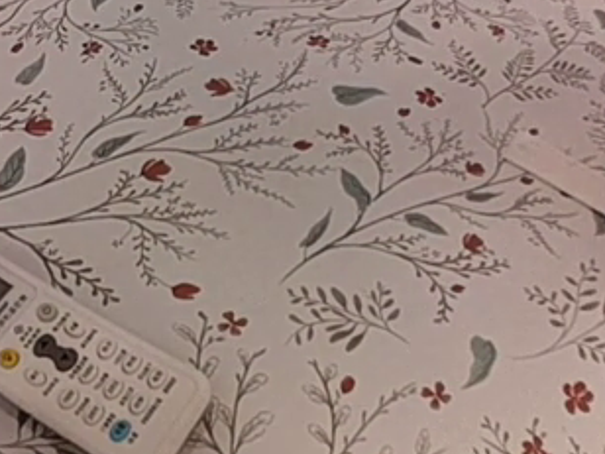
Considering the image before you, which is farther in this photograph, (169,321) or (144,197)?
(144,197)

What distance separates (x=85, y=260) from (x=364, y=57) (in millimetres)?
221

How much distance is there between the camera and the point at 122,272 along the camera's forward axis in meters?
0.295

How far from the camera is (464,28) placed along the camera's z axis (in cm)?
45.3

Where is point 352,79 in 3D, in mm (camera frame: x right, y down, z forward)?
(31, -89, 400)

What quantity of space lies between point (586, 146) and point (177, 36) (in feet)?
0.875

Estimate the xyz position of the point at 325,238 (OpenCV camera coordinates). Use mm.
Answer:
(11, 6, 322)

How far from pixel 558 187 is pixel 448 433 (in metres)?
0.166

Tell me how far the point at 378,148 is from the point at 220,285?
125mm

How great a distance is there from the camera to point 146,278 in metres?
0.295

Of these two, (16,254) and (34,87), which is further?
(34,87)

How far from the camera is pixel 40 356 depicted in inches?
9.41

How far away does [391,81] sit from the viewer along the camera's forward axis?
0.405 m

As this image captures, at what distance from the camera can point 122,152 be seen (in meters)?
0.340

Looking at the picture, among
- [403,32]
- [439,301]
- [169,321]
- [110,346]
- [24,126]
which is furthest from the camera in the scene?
[403,32]

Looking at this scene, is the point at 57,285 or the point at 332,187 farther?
the point at 332,187

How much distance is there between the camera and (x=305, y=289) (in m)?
0.302

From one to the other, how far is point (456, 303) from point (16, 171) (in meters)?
0.228

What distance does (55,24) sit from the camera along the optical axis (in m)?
0.403

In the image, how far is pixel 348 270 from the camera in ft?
1.023

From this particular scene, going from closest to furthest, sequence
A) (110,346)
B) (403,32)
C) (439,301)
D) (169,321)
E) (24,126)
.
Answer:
(110,346) < (169,321) < (439,301) < (24,126) < (403,32)

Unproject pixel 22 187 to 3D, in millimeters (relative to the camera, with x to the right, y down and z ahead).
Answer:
(-141, -18, 316)
